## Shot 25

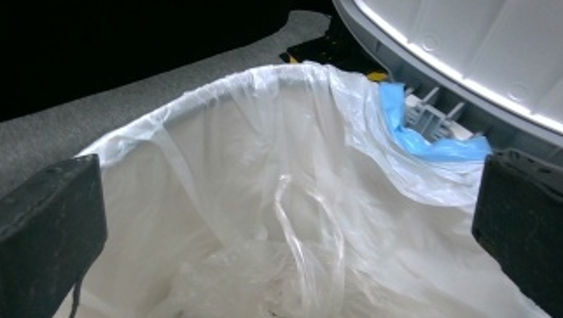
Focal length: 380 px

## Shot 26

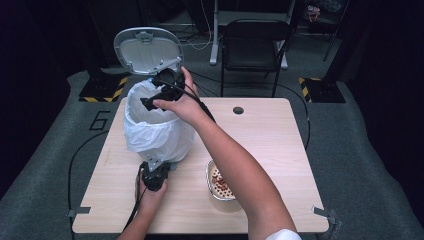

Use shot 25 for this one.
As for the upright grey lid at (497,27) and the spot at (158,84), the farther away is the spot at (158,84).
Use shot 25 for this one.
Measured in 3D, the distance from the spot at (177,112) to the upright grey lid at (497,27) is 14.7 cm.
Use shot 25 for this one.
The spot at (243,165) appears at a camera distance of 24.2 cm.
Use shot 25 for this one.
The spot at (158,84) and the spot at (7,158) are 52.1 cm apart.
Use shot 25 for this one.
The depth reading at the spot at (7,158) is 106.4 cm.
